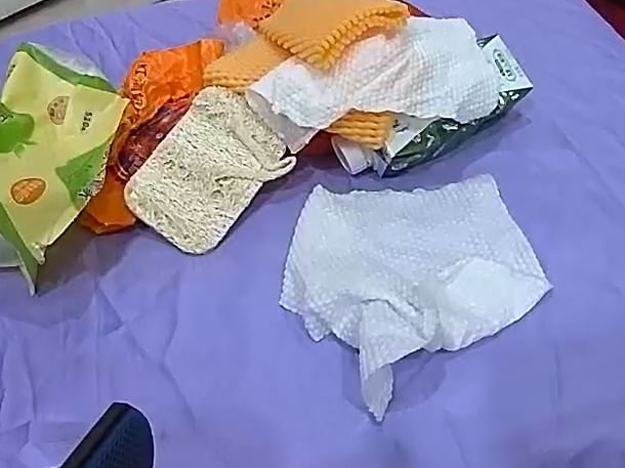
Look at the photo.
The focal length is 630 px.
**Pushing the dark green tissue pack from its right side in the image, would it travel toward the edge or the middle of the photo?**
the middle

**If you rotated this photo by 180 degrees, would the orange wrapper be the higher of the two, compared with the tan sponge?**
no

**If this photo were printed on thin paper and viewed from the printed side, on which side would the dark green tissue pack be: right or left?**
right

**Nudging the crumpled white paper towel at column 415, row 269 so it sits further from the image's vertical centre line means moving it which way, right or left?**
right

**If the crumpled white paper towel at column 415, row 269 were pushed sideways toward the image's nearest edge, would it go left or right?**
right

